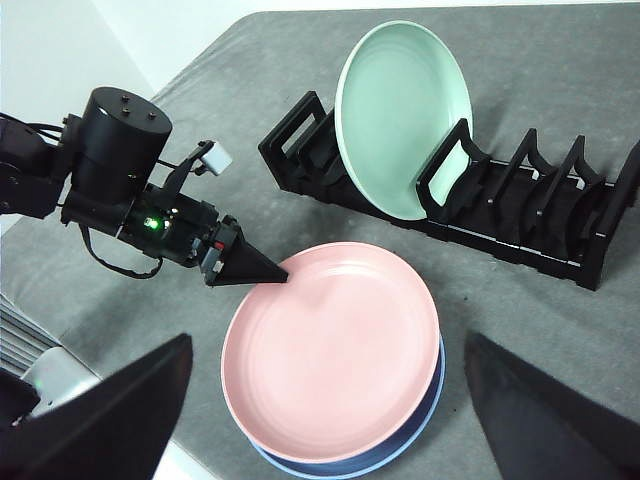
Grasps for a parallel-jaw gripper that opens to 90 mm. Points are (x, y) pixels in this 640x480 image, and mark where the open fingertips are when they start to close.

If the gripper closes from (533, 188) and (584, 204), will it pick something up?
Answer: Yes

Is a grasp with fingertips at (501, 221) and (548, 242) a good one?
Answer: No

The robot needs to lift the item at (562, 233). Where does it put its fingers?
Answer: [[542, 190], [575, 199]]

